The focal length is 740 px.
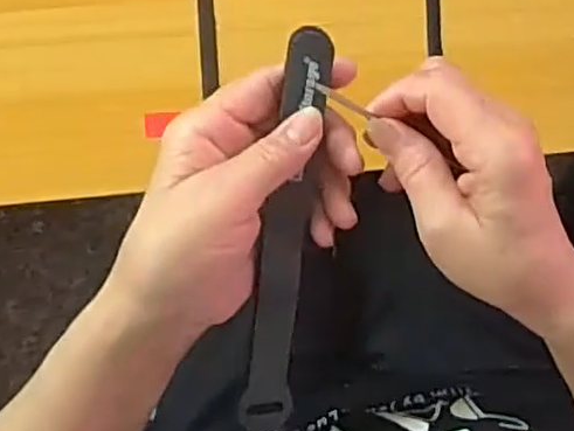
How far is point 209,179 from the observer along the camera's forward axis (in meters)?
0.315

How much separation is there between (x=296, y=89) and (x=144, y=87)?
167 millimetres

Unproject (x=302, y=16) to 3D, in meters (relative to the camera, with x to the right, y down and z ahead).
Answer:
(0.010, -0.123, 0.456)

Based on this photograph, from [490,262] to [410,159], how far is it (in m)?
0.057

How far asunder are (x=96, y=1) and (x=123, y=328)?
225mm

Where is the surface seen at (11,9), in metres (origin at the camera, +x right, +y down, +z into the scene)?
(-0.158, -0.121, 0.461)

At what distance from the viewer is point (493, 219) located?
11.69 inches

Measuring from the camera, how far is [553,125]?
1.530 ft

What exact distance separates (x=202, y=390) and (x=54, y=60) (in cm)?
23.1

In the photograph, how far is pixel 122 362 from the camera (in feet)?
1.121

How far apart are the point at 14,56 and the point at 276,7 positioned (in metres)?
0.156

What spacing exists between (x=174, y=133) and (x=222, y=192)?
0.037 metres

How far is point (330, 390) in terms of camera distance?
543mm

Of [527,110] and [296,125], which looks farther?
[527,110]

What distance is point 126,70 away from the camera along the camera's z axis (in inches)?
18.48

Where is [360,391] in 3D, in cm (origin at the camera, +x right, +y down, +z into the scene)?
(5.6, 12.9, 54.6)

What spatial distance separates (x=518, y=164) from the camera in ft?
0.955

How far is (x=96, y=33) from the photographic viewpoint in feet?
1.533

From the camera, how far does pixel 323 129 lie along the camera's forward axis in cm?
34.2
